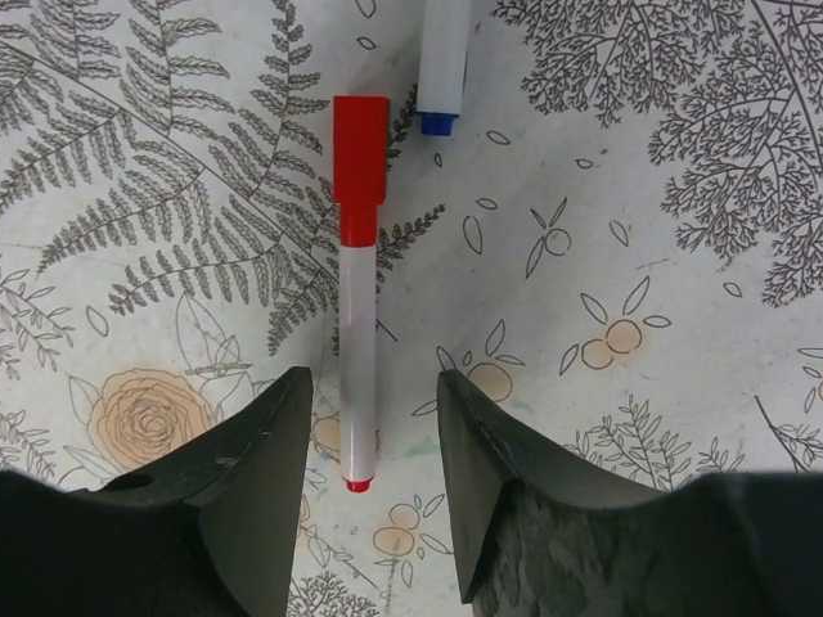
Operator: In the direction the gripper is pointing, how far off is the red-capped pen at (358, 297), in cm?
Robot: 1.1
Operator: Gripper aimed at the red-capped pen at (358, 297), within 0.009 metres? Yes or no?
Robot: No.
